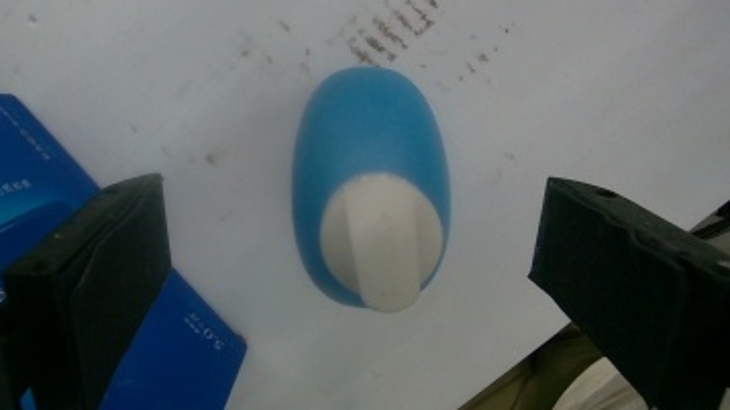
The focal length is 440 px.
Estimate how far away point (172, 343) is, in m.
0.262
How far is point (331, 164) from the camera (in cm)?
13.6
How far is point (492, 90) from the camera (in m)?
0.295
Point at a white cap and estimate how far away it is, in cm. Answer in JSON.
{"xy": [382, 237], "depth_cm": 11.2}
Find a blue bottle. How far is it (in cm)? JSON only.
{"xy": [370, 188], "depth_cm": 12.1}
